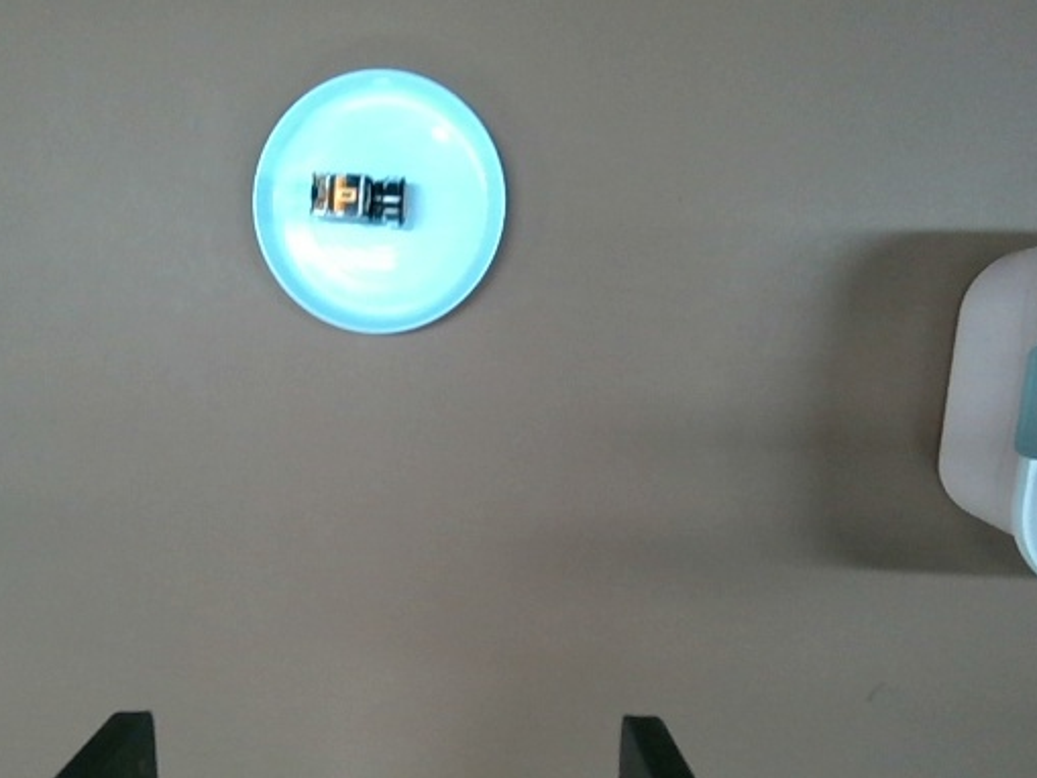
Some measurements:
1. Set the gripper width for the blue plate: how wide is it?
184 millimetres
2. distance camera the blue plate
575 millimetres
